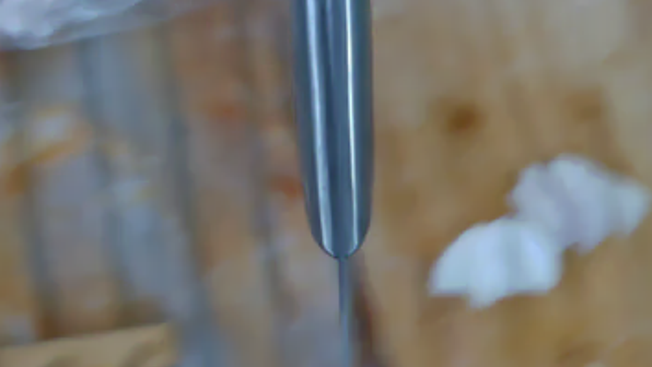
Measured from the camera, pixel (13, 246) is 438 mm away.
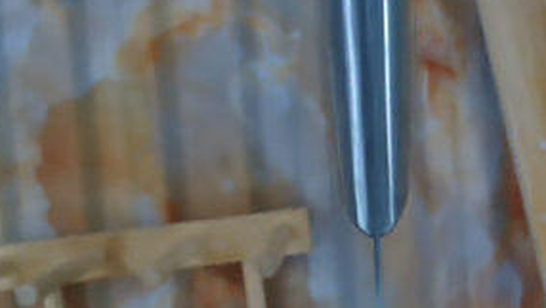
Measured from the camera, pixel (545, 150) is 403 mm away.
